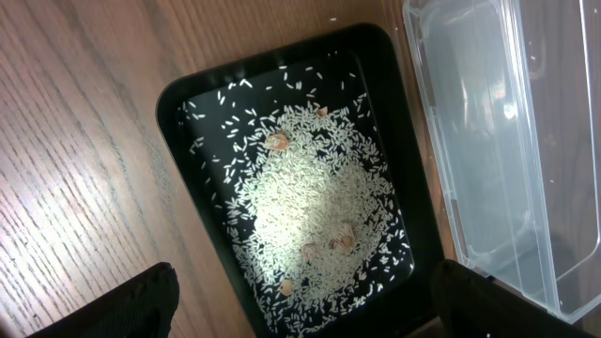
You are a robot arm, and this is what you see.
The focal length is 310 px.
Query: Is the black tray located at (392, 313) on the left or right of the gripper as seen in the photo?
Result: right
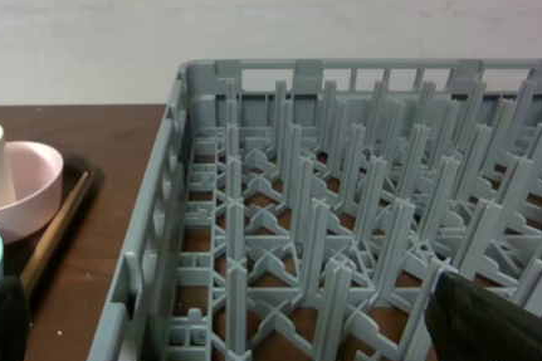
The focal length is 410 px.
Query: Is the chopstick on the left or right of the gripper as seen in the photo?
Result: left
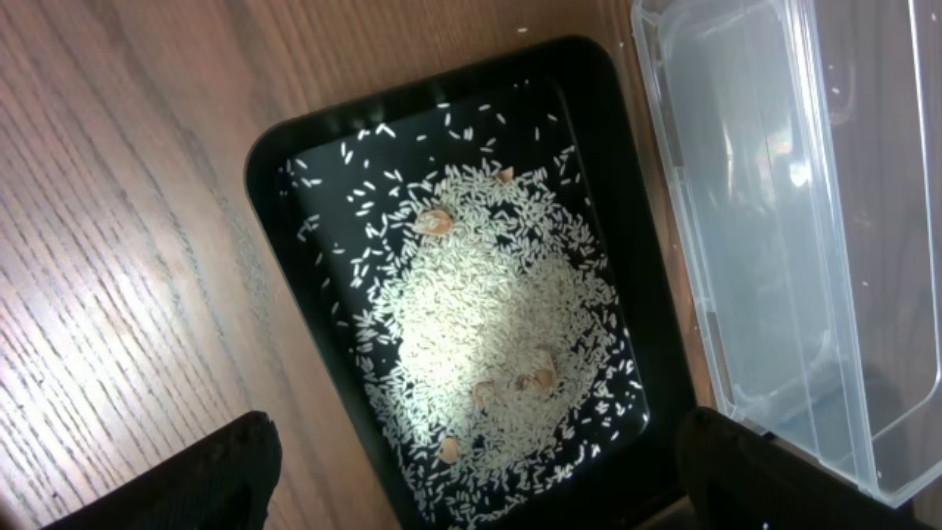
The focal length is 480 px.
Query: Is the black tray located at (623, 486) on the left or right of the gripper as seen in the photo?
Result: right
